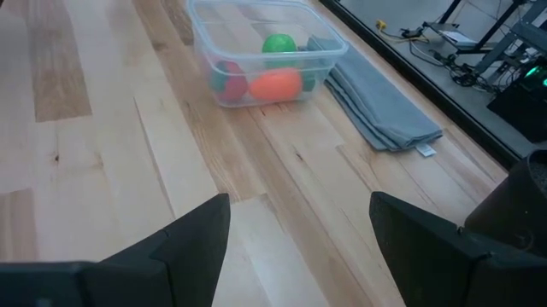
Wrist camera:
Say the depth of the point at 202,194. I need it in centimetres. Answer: That's 25.9 centimeters.
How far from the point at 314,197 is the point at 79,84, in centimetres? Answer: ~28.5 centimeters
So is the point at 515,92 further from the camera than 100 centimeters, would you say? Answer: yes
